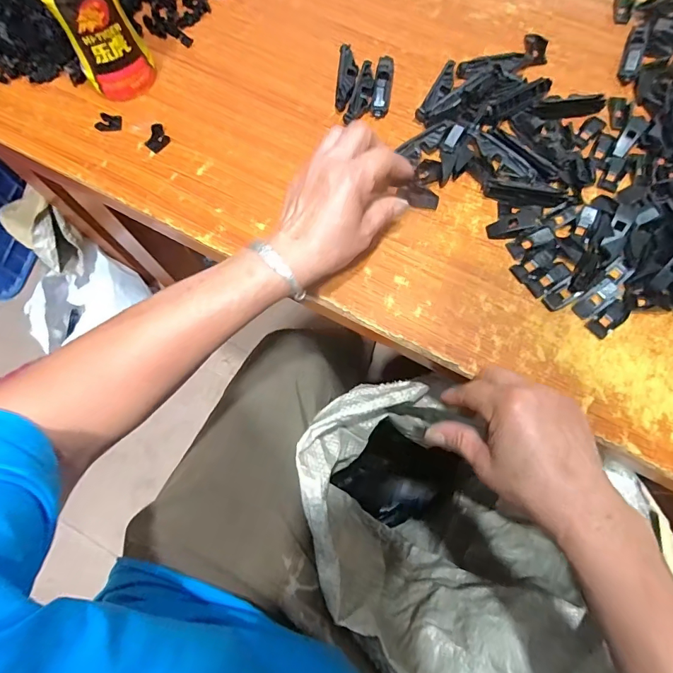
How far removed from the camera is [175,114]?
17.35 inches

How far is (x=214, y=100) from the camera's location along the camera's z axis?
0.447 m

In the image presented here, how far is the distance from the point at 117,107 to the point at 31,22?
0.126 m

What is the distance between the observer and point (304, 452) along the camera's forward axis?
416 mm

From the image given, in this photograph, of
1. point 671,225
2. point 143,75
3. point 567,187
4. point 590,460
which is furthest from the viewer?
point 143,75

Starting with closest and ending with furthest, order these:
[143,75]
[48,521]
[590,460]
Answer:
[48,521]
[590,460]
[143,75]

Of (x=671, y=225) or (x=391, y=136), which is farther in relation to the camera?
(x=391, y=136)

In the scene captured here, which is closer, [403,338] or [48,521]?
[48,521]

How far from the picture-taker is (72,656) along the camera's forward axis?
0.624 feet

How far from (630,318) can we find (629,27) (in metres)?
0.350

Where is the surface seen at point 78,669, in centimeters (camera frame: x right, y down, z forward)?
(-11.8, 15.2, 18.9)

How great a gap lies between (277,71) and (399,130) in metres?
0.156

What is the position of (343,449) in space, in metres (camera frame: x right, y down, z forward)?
(0.008, 0.131, 0.479)

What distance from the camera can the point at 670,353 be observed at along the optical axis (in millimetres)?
352

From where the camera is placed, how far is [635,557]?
23.5 centimetres

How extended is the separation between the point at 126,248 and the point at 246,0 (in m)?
0.503

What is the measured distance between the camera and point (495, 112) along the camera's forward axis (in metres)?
0.416

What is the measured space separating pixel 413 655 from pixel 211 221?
45.8 centimetres

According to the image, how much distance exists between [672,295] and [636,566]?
243mm

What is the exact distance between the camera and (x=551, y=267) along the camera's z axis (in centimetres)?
37.5

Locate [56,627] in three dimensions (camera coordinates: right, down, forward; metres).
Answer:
(-0.130, 0.135, 0.192)

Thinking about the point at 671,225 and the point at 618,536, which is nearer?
the point at 618,536

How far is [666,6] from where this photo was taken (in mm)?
463
